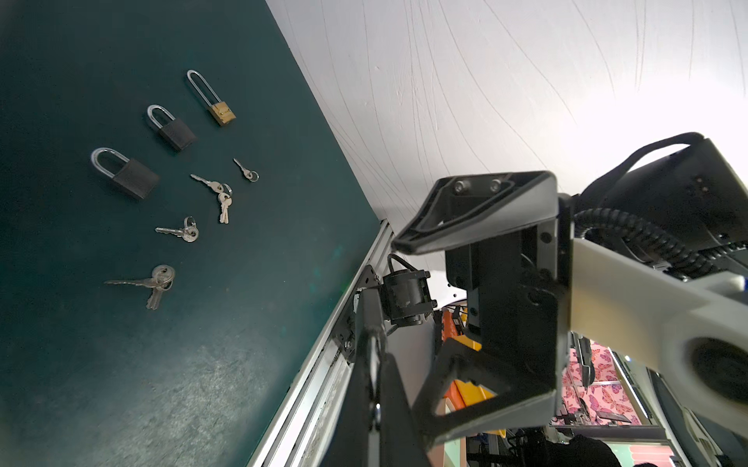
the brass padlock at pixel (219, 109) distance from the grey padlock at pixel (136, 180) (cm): 16
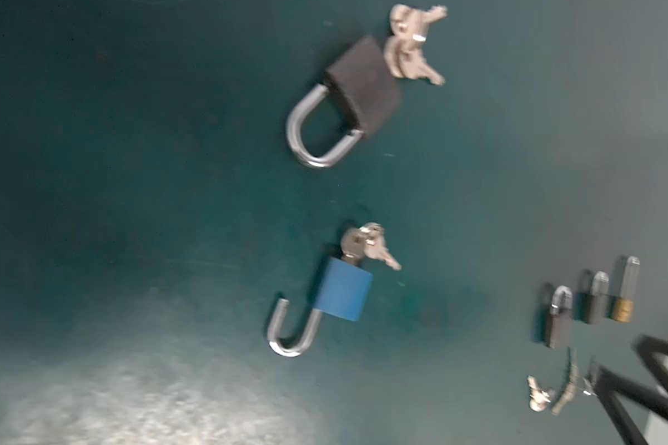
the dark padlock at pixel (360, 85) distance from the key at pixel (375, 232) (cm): 7
